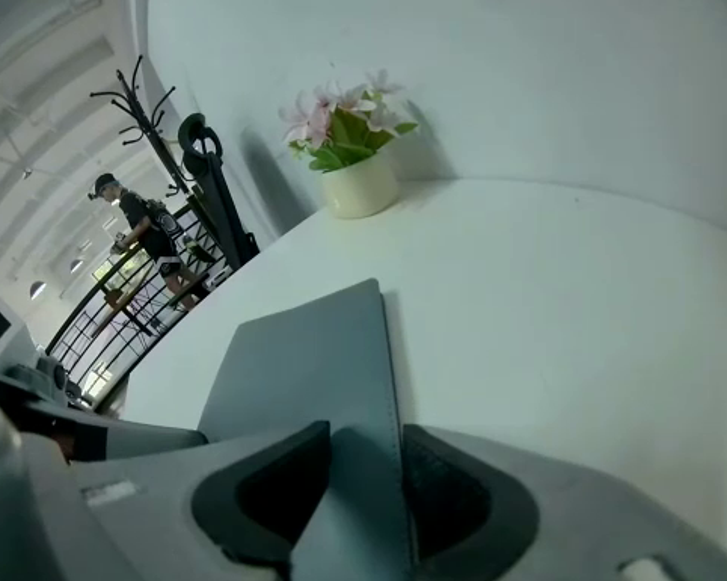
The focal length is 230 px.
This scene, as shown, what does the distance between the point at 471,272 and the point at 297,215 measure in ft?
2.83

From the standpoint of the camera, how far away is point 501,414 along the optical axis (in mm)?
93

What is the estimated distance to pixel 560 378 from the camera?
92mm

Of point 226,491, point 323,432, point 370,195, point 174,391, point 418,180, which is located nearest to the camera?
point 226,491

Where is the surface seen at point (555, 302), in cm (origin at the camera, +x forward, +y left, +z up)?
(12.5, -12.8, -0.6)

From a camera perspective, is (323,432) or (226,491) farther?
(323,432)

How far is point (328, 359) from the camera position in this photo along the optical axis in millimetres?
136

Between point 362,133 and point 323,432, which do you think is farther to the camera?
point 362,133

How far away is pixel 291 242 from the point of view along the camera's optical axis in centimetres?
38.9

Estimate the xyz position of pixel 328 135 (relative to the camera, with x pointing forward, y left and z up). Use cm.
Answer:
(27.3, 4.7, 20.7)

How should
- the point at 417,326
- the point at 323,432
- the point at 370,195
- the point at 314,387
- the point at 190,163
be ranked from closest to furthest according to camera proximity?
the point at 323,432
the point at 314,387
the point at 417,326
the point at 370,195
the point at 190,163

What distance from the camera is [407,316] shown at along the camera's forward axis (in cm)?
16.6

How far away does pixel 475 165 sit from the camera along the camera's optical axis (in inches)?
12.44

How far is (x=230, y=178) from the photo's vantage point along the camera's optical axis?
49.86 inches

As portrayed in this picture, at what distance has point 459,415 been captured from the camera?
101 millimetres

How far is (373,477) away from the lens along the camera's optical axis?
3.60 inches

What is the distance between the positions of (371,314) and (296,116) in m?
0.29

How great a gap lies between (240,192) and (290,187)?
2.350ft

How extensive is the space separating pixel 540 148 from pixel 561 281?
0.736 ft

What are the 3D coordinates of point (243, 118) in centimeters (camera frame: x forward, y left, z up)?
(69.6, 44.4, 64.8)

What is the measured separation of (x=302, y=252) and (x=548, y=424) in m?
0.33

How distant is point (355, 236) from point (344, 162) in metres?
0.12
